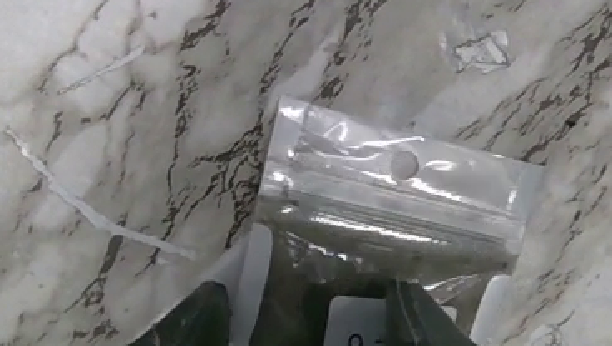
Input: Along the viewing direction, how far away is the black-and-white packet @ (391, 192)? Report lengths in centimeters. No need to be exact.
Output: 15 cm.
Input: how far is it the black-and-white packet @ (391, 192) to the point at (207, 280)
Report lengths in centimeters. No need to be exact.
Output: 4 cm.
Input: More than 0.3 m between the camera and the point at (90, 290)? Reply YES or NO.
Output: NO.
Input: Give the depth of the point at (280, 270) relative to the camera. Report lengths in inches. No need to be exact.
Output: 6 in.
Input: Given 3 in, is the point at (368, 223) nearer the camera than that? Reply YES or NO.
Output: NO.
